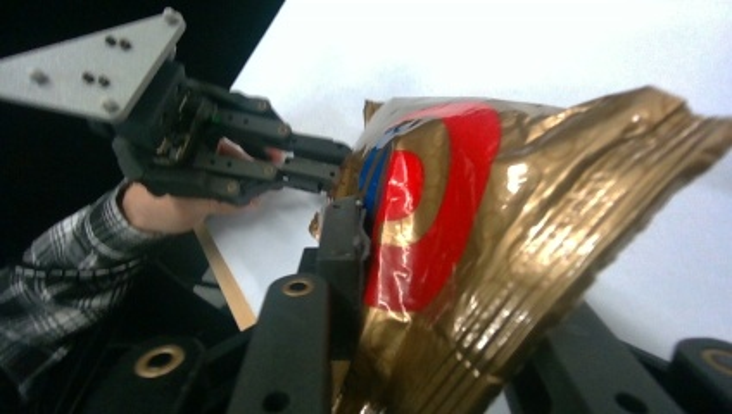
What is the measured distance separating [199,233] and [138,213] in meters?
0.067

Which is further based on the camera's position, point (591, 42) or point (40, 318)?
point (40, 318)

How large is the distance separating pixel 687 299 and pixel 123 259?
368mm

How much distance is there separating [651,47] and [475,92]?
0.076 m

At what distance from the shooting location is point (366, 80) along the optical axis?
0.263 metres

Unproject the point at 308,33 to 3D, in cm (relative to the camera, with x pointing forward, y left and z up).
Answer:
(34.4, 5.2, 16.1)

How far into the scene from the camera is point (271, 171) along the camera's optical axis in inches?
8.40

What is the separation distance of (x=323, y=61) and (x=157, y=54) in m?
0.146

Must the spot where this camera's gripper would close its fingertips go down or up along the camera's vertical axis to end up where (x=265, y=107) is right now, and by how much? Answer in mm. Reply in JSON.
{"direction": "up", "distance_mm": 71}

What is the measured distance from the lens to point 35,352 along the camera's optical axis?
32.8 centimetres

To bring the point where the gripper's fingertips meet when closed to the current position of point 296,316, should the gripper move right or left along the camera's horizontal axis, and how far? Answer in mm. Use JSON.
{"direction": "left", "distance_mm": 21}

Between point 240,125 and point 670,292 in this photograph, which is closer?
point 670,292

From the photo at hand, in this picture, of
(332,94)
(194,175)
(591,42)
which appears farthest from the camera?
(332,94)

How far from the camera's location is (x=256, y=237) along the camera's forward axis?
0.932 feet

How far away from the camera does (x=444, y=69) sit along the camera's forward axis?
22.0cm

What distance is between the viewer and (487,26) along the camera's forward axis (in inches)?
8.19

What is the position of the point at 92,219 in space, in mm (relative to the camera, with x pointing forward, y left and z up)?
(299, 219, -10)

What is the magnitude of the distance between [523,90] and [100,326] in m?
0.405

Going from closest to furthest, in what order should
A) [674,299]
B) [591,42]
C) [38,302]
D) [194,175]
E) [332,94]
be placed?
1. [674,299]
2. [591,42]
3. [194,175]
4. [332,94]
5. [38,302]

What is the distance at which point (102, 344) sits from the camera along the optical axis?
1.147 ft

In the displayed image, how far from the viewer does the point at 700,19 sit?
143 mm

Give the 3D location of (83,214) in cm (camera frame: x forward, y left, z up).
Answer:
(30.8, 23.2, -0.6)

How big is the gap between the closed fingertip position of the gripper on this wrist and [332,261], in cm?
3.6

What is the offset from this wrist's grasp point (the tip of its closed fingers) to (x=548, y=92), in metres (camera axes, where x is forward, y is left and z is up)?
(0.062, -0.077, 0.062)

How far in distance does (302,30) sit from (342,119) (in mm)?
143

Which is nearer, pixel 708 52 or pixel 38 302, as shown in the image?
pixel 708 52

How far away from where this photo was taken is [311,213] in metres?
0.253
